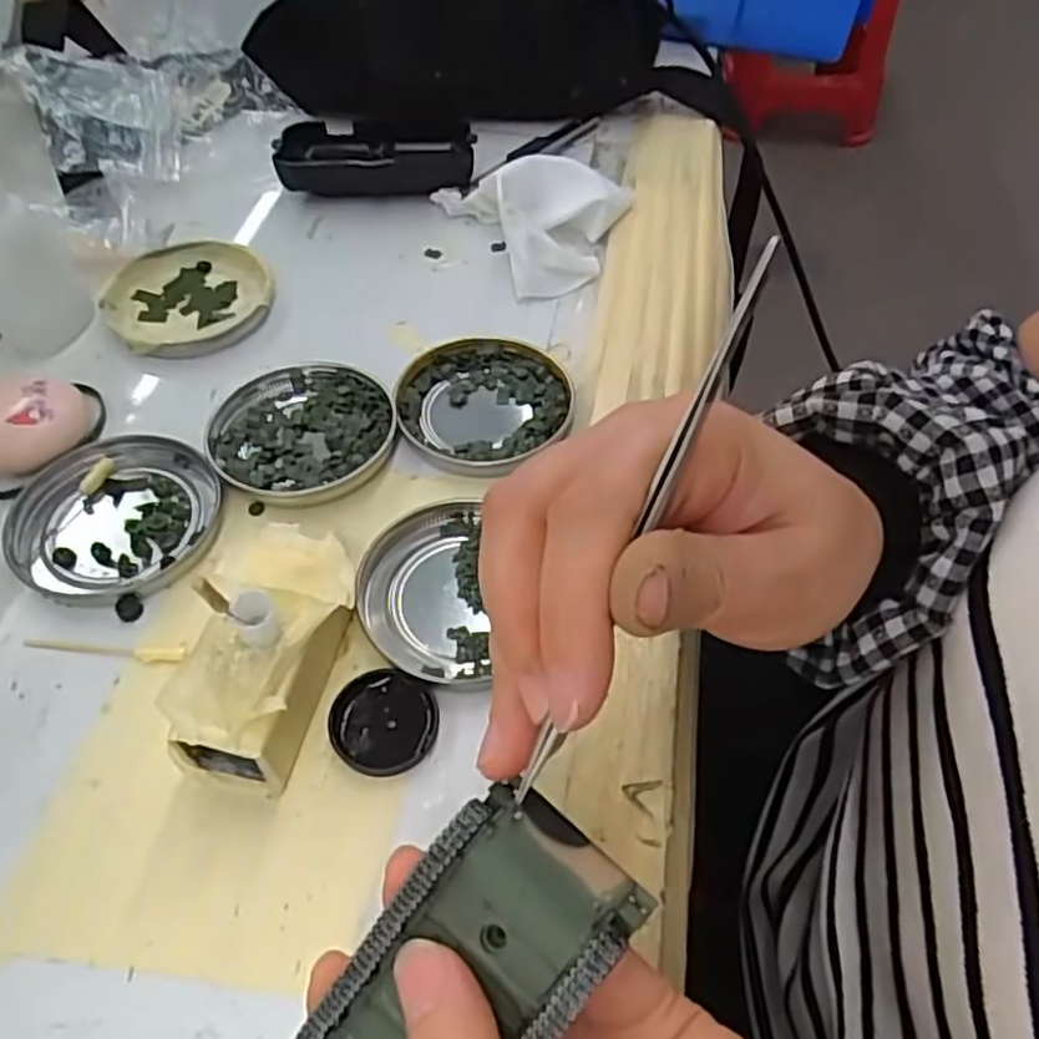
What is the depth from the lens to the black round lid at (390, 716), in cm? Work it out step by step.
Edges: (327, 723), (439, 723)
Physical size across the view ≈ 3.8 cm
Size in the image = 439 − 327 = 112 px
Focal length ≈ 810 px
Distance = focal length × physical size / size in the image = 810 × 3.8 / 112 = 27.5 cm
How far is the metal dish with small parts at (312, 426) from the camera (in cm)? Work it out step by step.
Edges: (205, 435), (395, 435)
Physical size across the view ≈ 8.3 cm
Size in the image = 395 − 205 = 190 px
Distance = focal length × physical size / size in the image = 810 × 8.3 / 190 = 35.4 cm
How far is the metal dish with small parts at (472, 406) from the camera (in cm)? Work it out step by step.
Edges: (395, 406), (573, 406)
Physical size across the view ≈ 8.0 cm
Size in the image = 573 − 395 = 178 px
Distance = focal length × physical size / size in the image = 810 × 8.0 / 178 = 36.4 cm
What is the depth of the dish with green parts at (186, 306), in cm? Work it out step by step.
Edges: (104, 322), (273, 279)
Physical size across the view ≈ 8.8 cm
Size in the image = √((273 − 104)² + (322 − 279)²) = 174 px
Distance = focal length × physical size / size in the image = 810 × 8.8 / 174 = 41.0 cm
